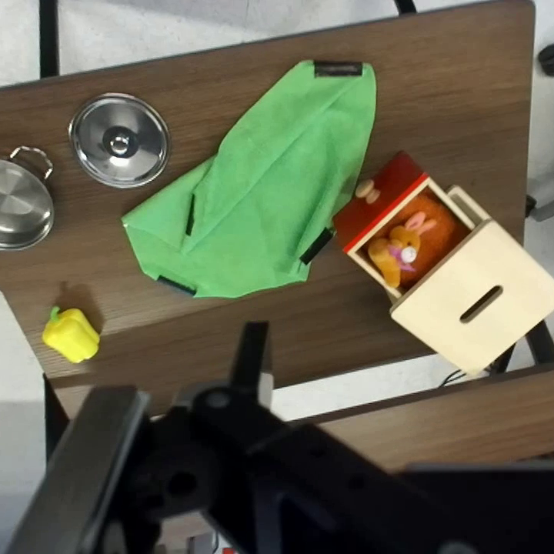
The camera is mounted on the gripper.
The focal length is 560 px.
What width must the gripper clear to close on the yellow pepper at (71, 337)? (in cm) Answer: 6.7 cm
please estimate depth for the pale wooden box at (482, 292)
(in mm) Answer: 563 mm
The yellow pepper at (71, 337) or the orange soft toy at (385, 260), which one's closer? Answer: The orange soft toy
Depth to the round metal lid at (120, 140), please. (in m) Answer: 0.579 m
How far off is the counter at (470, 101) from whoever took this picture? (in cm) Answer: 61.0 cm
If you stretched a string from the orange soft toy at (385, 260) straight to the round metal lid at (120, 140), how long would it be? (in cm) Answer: 29.7 cm
